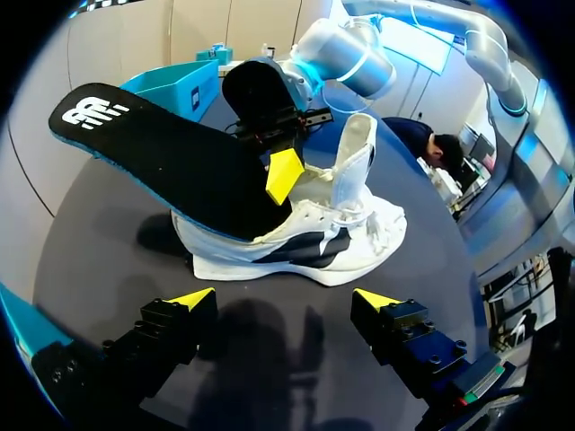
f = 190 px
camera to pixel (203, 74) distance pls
Around 34.8 cm.
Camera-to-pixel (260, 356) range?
Around 16.0 cm.
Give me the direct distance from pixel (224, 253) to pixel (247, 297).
Around 6.9 cm.
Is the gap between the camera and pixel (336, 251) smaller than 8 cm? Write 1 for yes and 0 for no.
0
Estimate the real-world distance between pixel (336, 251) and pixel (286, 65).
Around 28.3 cm.
